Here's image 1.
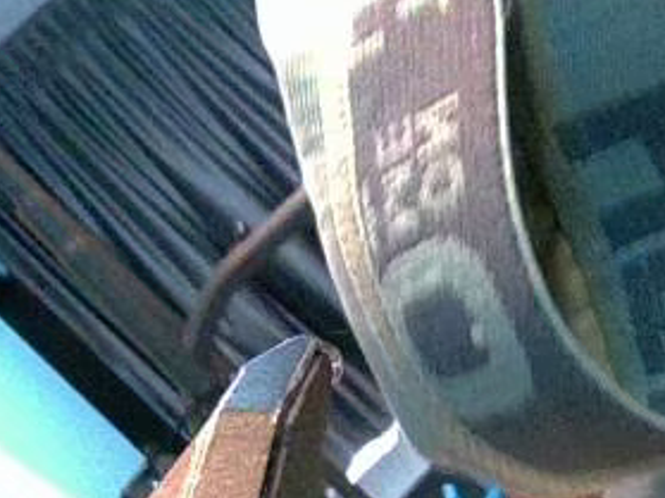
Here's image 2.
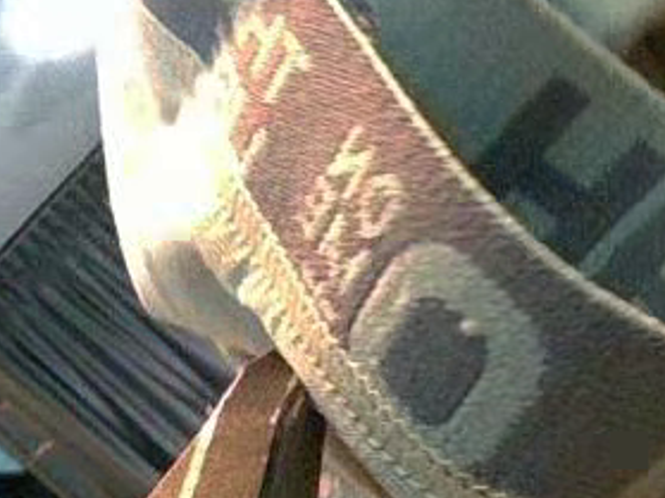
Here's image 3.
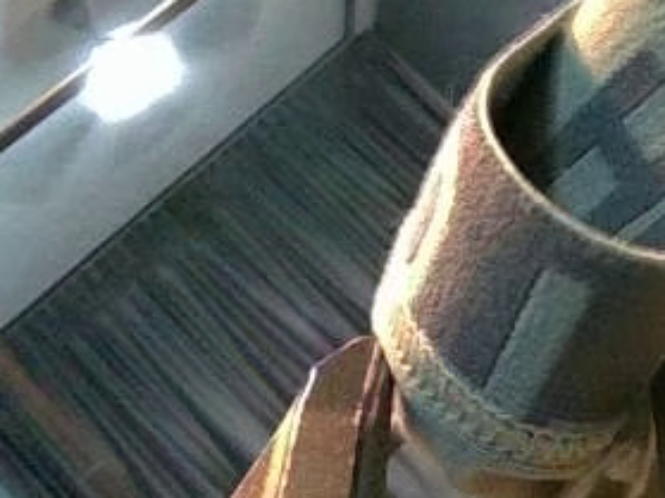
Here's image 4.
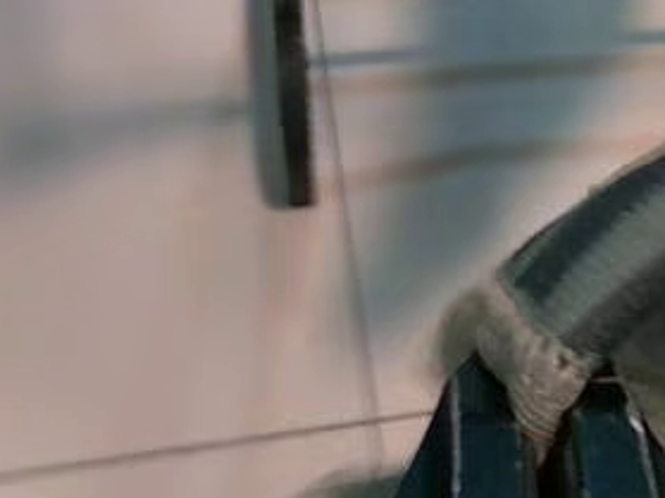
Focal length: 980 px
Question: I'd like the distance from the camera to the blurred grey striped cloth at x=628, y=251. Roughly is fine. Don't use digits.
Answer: Nine centimetres

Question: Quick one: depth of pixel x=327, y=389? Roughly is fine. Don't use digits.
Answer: Seventy-four centimetres

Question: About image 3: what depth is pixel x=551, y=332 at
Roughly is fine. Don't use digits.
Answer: Eight centimetres

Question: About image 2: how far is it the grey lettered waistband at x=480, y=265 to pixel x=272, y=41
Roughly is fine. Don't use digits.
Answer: Four centimetres

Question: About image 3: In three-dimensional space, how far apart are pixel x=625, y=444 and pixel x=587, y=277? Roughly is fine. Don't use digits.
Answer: Three centimetres

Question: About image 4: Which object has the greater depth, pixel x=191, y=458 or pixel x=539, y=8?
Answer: Pixel x=539, y=8

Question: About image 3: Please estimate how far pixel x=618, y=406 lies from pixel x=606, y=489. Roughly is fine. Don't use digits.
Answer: Two centimetres

